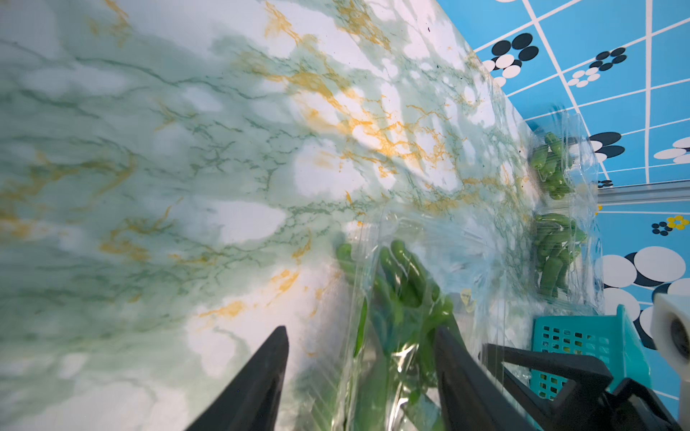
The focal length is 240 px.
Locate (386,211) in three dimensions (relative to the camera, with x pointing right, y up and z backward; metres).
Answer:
(0.027, -0.007, -0.216)

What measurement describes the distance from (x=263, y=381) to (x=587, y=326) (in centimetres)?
46.4

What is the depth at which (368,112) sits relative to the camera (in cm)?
21.3

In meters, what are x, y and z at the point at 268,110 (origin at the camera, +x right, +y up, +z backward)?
(-0.058, 0.056, -0.159)

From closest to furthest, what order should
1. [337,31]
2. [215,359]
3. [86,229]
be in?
1. [86,229]
2. [215,359]
3. [337,31]

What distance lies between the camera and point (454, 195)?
288 millimetres

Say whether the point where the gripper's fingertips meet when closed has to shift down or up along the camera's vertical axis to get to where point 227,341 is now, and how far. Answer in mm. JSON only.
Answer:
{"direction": "down", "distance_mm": 22}

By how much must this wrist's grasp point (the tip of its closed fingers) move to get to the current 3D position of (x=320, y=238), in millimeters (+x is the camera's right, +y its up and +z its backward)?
(-26, 26, -79)

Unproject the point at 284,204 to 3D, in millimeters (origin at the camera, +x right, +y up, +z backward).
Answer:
(-48, -1, -160)

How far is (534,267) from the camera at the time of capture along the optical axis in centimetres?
42.5

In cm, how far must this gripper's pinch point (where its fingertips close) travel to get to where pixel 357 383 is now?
8.0

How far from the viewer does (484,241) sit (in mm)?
324

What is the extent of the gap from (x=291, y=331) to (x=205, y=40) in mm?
173

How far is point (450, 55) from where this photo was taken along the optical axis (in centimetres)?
31.2

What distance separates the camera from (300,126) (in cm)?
17.2

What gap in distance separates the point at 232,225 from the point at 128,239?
44mm

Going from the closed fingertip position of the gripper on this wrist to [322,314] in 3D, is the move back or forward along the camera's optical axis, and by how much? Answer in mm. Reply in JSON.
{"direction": "forward", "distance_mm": 75}

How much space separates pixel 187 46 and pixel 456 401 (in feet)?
0.65

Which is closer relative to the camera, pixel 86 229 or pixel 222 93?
pixel 86 229

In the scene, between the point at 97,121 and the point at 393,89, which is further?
the point at 393,89

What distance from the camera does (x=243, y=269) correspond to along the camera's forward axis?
5.57 inches

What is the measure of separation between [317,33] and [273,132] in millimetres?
88

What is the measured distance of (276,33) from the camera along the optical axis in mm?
167

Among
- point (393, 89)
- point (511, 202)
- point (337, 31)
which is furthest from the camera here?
point (511, 202)

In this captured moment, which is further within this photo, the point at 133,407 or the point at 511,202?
the point at 511,202

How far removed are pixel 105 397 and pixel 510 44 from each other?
1.689 feet

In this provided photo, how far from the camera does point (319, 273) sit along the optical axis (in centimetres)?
17.2
